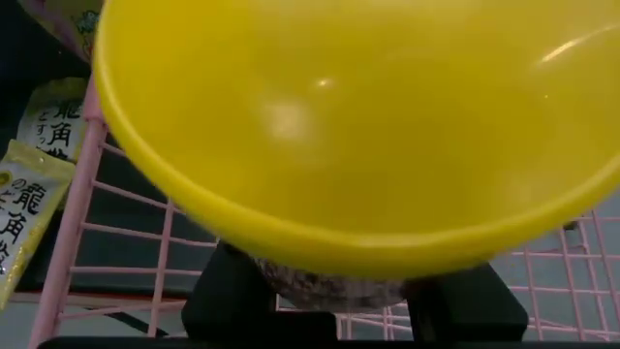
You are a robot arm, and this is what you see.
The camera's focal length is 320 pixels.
> What's the range from the camera to the spot at pixel x=32, y=129?
approximately 0.437 metres
> From where this photo was taken, how far away is the spot at pixel x=52, y=44?
approximately 0.400 metres
> Out of the spot at pixel x=75, y=93 and the spot at pixel x=148, y=252, which one is the farther away?
the spot at pixel x=75, y=93
